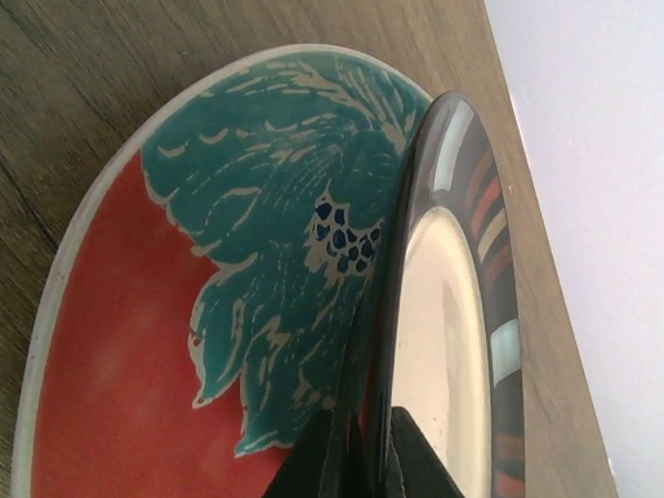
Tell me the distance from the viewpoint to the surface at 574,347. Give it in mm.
I'd estimate 457 millimeters.
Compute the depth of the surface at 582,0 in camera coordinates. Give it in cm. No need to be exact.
Roughly 29 centimeters.
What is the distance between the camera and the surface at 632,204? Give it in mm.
About 370 millimeters from the camera.
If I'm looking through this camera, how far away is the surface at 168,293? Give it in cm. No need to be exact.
It's 13 centimeters away.
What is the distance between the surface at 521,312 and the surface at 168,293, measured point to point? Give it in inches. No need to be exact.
About 11 inches apart.
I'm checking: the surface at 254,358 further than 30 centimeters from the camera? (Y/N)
N.
